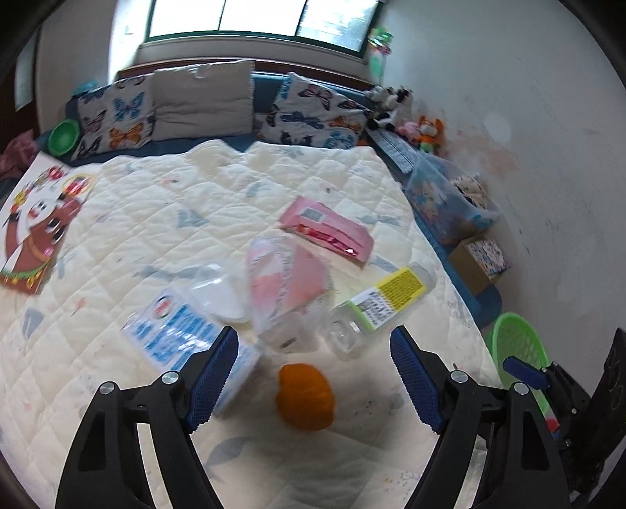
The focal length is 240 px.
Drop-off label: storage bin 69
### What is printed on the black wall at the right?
The wall at the right isn't black; it's a pale, whitish wall with some smudges and no clear print.

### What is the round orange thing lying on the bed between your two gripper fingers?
It looks like an orange fruit, such as a mandarin.

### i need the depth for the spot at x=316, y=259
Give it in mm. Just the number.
245

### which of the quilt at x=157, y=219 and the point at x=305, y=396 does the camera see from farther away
quilt

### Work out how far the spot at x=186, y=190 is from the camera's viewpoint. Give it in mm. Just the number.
325

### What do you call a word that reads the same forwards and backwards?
It is called a palindrome.

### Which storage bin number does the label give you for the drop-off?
Bin 69

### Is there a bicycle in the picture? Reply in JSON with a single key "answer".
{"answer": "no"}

